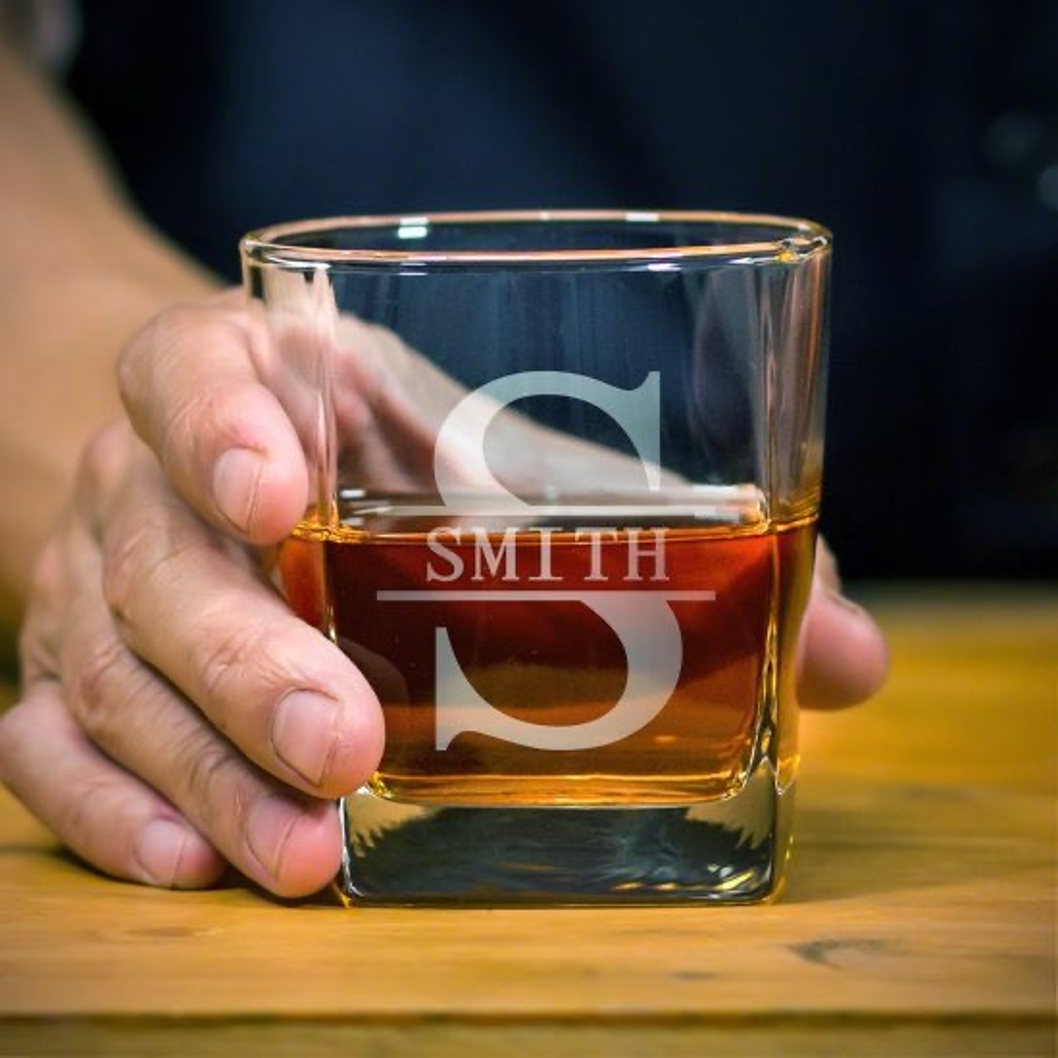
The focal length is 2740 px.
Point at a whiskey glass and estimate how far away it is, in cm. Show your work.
Position in the image: (560, 535)
Opposite edges: (520, 212), (601, 899)
Size in the image = sqrt((601 - 520)^2 + (899 - 212)^2) = 692 px
Real size: about 9.6 cm
Distance = focal length * real size / size in the image = 2740 * 9.6 / 692 = 38.0 cm
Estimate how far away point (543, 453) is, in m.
0.386
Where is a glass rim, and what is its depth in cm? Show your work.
Position in the image: (326, 256)
Opposite edges: (239, 245), (828, 233)
Size in the image = sqrt((828 - 239)^2 + (245 - 233)^2) = 589 px
Real size: about 8.2 cm
Distance = focal length * real size / size in the image = 2740 * 8.2 / 589 = 38.1 cm
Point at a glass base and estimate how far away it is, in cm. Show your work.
Position in the image: (568, 853)
Opposite edges: (345, 856), (787, 845)
Size in the image = sqrt((787 - 345)^2 + (856 - 845)^2) = 442 px
Real size: about 6.2 cm
Distance = focal length * real size / size in the image = 2740 * 6.2 / 442 = 38.4 cm
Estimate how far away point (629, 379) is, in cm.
37.1
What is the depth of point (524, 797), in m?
0.380
